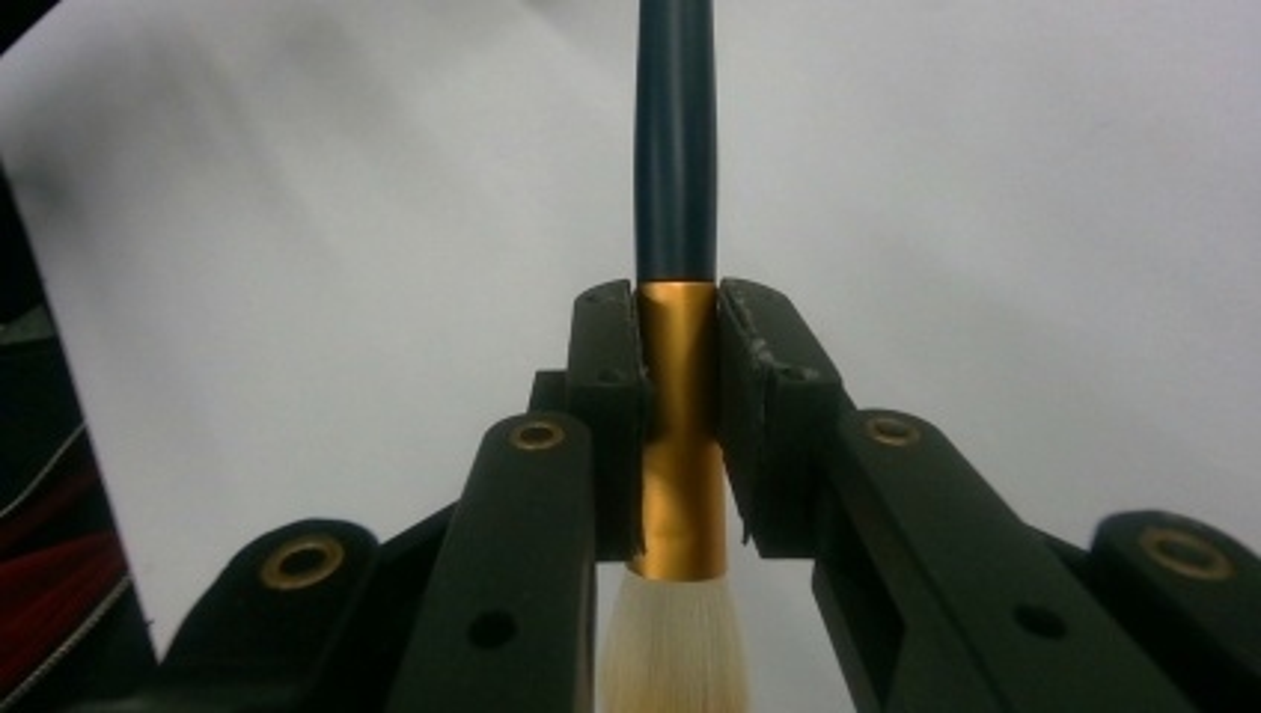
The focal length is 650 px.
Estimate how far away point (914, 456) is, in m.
0.07
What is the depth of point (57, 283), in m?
0.31
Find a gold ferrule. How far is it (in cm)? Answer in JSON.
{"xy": [685, 527], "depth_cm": 8.9}
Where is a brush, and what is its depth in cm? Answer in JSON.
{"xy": [670, 661], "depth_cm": 8.5}
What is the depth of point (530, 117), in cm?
25.2
